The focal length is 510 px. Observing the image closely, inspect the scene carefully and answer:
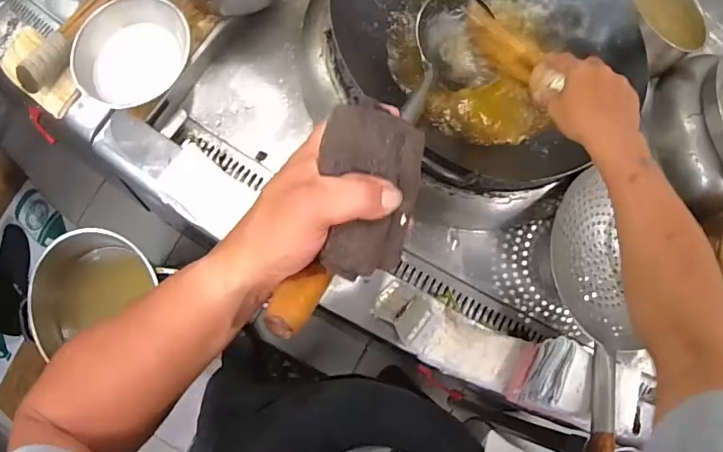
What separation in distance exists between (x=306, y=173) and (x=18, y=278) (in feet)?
4.884

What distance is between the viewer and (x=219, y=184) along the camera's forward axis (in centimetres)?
67.2

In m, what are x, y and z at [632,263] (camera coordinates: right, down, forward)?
(0.227, 0.037, 0.389)

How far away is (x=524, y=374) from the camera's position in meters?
0.626

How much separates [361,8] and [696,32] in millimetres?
638

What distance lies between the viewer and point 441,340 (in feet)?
2.120

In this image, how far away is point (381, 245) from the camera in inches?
12.38

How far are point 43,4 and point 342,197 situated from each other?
2.647ft

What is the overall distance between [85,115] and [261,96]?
277mm

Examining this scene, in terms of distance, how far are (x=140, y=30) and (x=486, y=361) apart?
647 millimetres

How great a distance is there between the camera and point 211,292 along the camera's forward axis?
31.6 centimetres

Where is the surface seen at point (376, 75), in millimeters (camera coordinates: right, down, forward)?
(15, -183, 604)

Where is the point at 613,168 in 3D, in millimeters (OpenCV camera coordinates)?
(217, -47, 401)

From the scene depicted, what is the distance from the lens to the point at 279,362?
1.394 m

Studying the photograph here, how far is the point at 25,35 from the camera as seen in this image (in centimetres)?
65.9

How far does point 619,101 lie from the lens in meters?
0.419

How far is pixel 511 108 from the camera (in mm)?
625
